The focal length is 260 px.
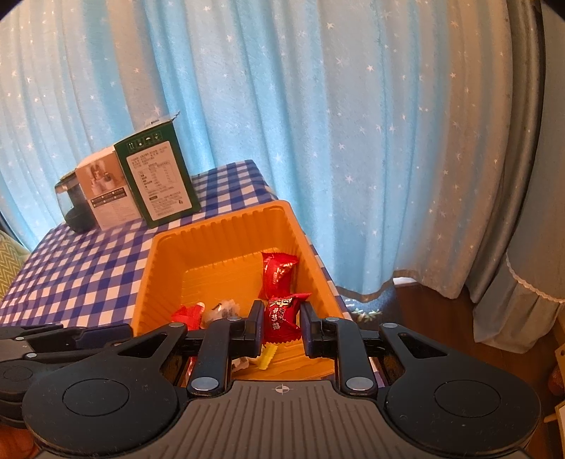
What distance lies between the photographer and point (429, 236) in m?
1.00

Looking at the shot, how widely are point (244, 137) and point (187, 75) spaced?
277 mm

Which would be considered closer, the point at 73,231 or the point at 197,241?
the point at 197,241

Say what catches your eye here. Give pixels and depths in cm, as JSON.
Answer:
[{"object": "red snack packet", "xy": [282, 316], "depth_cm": 12.9}, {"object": "wooden floor", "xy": [441, 324], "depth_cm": 99.7}]

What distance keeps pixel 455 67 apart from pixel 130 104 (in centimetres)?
99.8

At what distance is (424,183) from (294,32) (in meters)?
0.67

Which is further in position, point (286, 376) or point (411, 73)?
point (411, 73)

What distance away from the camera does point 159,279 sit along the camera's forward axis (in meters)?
0.32

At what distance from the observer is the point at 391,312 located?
1106mm

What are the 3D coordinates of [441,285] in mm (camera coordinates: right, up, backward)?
(755, -193, -1081)

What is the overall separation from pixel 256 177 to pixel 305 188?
0.28m

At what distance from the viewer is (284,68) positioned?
62.0 cm

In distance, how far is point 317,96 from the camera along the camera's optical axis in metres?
0.66

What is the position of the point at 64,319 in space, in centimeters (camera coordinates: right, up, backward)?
(-39.4, -13.5, -34.2)

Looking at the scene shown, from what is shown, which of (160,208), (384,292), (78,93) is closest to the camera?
(160,208)

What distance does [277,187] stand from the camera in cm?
86.8

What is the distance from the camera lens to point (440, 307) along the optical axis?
1.06 meters

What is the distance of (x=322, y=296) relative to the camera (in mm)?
237
